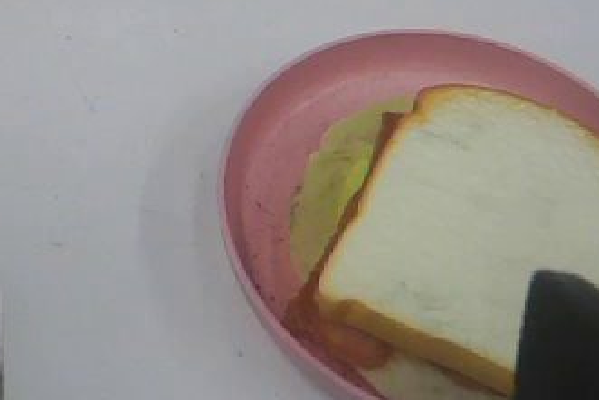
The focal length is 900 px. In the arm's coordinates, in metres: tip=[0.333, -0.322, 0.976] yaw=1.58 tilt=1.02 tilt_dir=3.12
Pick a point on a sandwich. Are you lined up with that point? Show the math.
Sandwich: at (475, 219)
Spot straight below the gripper: below the image
Error right in the image ≈ 0.106 m
Error up in the image ≈ 0.138 m
Image right, in the arm's axes = (cos(yaw), sin(yaw)) = (cos(1.58), sin(1.58)) = (-0.009, 1.000)
Image up, in the arm's axes = (-sin(yaw), cos(yaw)) = (-1.000, -0.009)
Move = error right × image right + error up × image up = 0.106 × (-0.009, 1.000) + 0.138 × (-1.000, -0.009) = (-0.139, 0.105) m
Target = tip + move = (0.333, -0.322) + (-0.139, 0.105) = (0.194, -0.217) m
Length of the move = √((-0.139)² + 0.105²) = 0.174 m
Lined up (within 0.02 m)? 0.174 ≥ 0.02, so no
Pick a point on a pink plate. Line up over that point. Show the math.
Pink plate: at (261, 140)
Spot straight below the gripper: below the image
Error right in the image ≈ 0.022 m
Error up in the image ≈ 0.200 m
Image right, in the arm's axes = (cos(yaw), sin(yaw)) = (cos(1.58), sin(1.58)) = (-0.009, 1.000)
Image up, in the arm's axes = (-sin(yaw), cos(yaw)) = (-1.000, -0.009)
Move = error right × image right + error up × image up = 0.022 × (-0.009, 1.000) + 0.200 × (-1.000, -0.009) = (-0.200, 0.020) m
Target = tip + move = (0.333, -0.322) + (-0.200, 0.020) = (0.133, -0.302) m
Length of the move = √((-0.200)² + 0.020²) = 0.201 m
Lined up already (within 0.02 m)? 0.201 ≥ 0.02, so no
